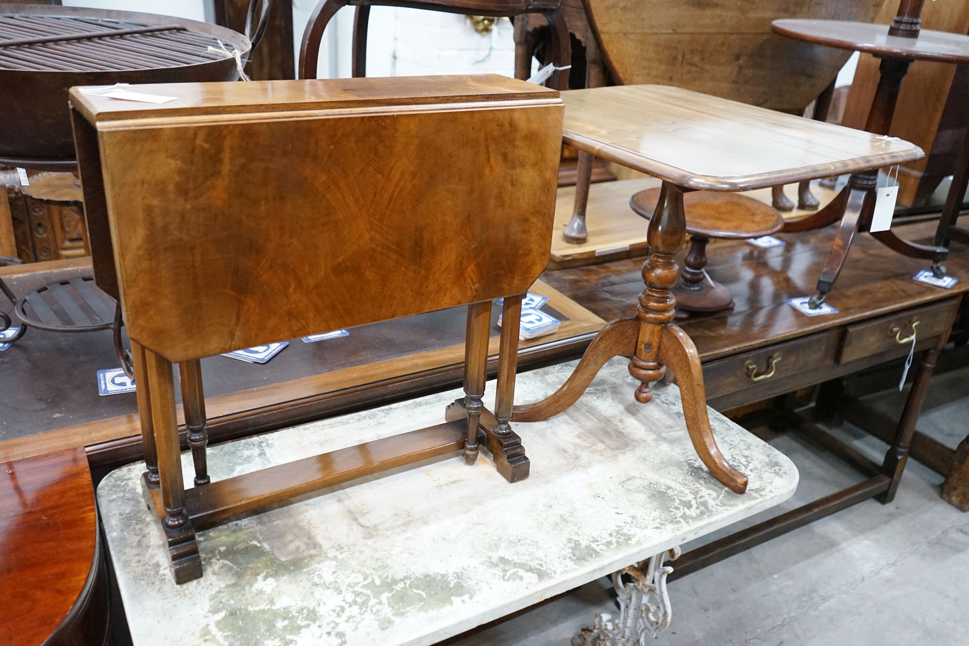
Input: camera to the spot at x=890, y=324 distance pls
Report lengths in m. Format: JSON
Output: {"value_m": 2.298}
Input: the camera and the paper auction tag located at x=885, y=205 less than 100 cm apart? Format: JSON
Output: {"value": false}
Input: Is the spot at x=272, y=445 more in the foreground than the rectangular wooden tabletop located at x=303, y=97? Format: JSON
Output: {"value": false}
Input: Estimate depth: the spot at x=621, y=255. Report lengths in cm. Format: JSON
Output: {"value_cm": 245.3}
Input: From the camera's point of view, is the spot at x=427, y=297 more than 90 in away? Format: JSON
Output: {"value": false}
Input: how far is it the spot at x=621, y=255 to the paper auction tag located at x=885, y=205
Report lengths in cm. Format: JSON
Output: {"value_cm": 55.9}
